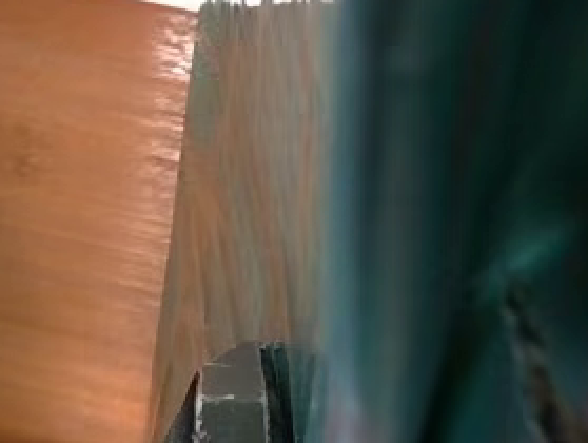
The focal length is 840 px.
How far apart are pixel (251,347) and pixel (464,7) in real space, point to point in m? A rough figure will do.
Around 0.05 m
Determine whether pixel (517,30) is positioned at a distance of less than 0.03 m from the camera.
No
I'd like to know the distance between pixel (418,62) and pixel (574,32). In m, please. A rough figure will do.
Around 0.01 m
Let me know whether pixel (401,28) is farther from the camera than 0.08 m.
No
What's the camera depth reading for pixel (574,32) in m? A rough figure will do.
Around 0.06 m
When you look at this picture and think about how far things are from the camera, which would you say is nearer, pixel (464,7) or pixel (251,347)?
Pixel (464,7)
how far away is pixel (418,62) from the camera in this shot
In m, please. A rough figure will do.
Around 0.06 m
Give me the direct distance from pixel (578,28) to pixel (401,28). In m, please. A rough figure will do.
Around 0.01 m
